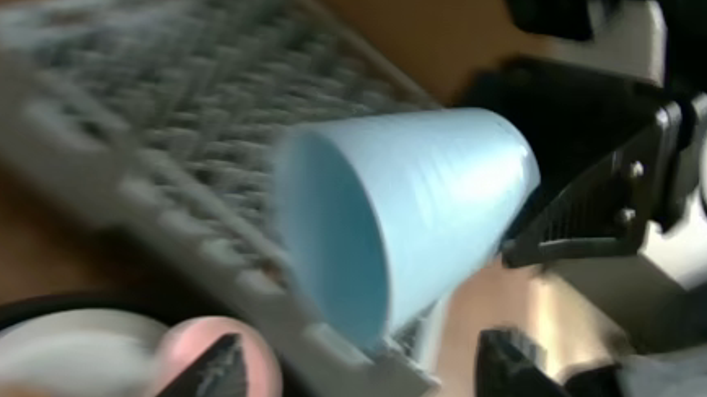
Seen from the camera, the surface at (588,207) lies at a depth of 19.4 centimeters.
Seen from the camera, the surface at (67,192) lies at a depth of 45.3 centimeters.
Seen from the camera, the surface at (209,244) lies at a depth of 44.0 centimeters.
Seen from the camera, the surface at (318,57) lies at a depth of 76.7 centimeters.
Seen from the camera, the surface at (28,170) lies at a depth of 45.5 centimeters.
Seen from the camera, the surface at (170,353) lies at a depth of 33.4 centimeters.
